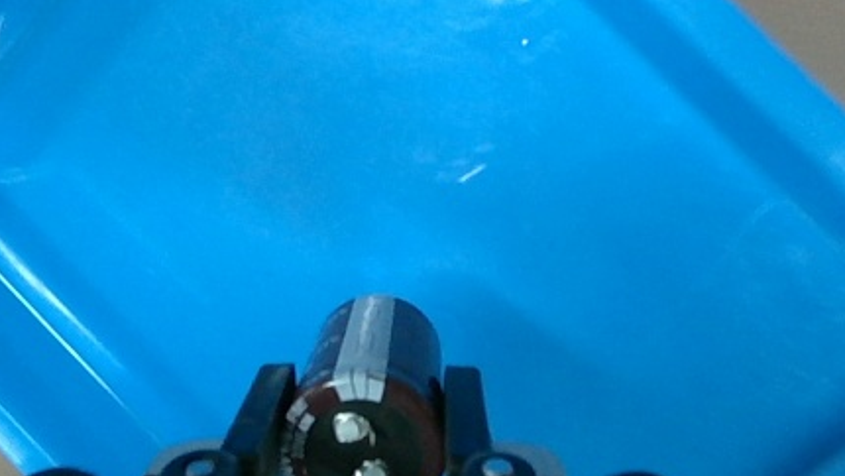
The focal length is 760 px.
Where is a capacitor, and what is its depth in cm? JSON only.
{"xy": [362, 437], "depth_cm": 13.2}
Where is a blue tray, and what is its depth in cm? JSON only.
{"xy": [287, 32], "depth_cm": 24.8}
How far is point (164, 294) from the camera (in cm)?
27.1
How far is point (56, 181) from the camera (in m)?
0.27
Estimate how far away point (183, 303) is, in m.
0.27
